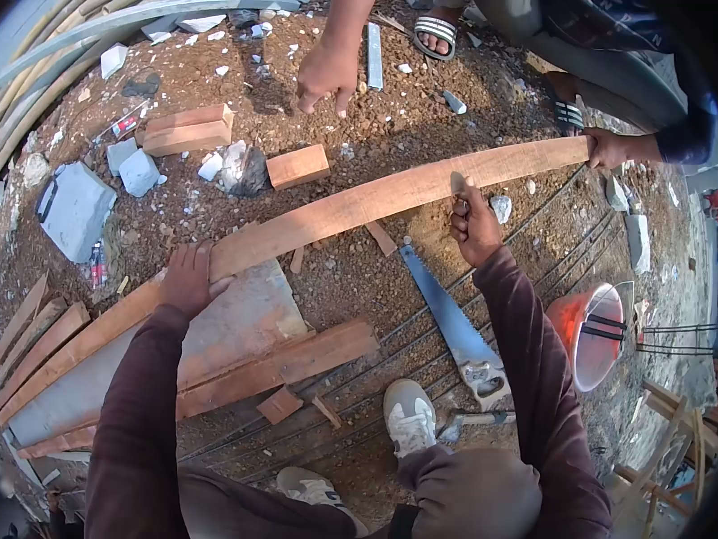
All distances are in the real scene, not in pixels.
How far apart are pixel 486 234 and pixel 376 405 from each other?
40.0cm

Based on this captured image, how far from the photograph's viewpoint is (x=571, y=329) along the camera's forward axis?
45.3cm

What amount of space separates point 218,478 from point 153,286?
350 mm

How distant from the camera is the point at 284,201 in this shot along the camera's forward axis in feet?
1.686

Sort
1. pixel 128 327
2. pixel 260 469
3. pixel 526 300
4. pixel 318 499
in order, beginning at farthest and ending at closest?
pixel 260 469
pixel 318 499
pixel 128 327
pixel 526 300

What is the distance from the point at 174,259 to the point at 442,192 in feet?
1.458

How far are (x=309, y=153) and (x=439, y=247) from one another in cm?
31.4

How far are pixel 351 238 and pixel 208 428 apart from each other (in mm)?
554

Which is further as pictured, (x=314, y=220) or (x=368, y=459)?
(x=368, y=459)

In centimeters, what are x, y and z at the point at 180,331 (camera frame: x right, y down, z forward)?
(-26.6, 8.9, 34.4)

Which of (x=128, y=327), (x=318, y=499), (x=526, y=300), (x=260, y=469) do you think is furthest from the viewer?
(x=260, y=469)

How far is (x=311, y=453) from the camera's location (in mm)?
520

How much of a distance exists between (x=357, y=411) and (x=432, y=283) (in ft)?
1.013

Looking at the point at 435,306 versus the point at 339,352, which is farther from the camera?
the point at 435,306

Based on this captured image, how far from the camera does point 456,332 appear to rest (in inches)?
21.24

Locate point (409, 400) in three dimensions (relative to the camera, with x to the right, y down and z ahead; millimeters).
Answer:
(104, 254, 495)

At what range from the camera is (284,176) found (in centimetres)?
46.9

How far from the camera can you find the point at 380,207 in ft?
1.347

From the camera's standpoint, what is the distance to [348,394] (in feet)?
1.734

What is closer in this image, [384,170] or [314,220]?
[314,220]

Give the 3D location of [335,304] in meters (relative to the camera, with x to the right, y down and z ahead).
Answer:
(-0.045, 0.067, 0.527)

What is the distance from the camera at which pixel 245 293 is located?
49.0cm

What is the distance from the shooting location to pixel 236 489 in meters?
0.301
